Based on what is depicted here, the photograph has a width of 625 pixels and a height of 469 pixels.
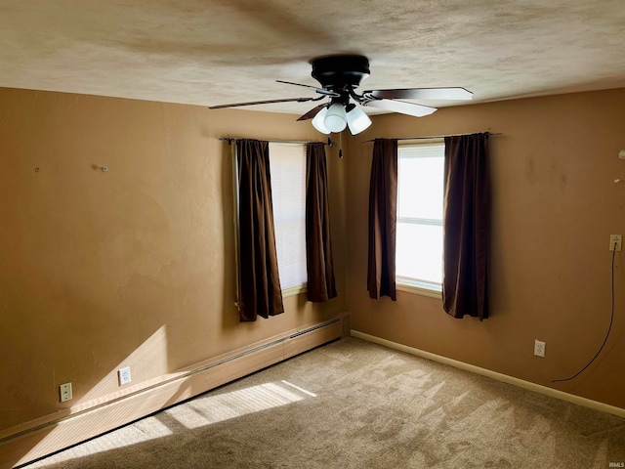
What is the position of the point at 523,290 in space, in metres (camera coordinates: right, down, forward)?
(1.70, 0.45, 3.69)

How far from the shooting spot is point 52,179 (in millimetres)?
2918

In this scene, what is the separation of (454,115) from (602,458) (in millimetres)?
2698

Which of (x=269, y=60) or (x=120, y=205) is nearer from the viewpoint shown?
(x=269, y=60)

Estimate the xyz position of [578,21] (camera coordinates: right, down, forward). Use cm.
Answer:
(94, -76, 163)

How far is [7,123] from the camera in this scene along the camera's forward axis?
2732mm

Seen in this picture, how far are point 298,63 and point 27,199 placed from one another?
1899 mm

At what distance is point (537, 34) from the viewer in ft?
5.85

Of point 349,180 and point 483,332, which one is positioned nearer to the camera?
point 483,332

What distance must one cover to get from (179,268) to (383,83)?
81.2 inches

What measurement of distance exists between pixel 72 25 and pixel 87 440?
107 inches

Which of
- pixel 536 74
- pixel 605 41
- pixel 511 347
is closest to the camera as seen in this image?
pixel 605 41

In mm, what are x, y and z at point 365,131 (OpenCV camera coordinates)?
(530, -1025, 4562)

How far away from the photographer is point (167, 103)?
11.2ft

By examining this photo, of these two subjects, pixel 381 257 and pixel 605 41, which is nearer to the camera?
pixel 605 41

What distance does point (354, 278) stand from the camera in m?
4.90

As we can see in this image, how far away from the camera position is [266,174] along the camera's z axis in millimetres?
3973

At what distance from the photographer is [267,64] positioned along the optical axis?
7.32 feet

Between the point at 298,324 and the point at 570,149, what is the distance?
9.18 feet

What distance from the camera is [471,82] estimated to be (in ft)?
9.21

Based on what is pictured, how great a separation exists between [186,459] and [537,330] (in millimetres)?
2787

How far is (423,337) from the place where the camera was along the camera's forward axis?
4402 mm

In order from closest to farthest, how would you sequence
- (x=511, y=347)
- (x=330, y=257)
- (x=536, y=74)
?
(x=536, y=74)
(x=511, y=347)
(x=330, y=257)
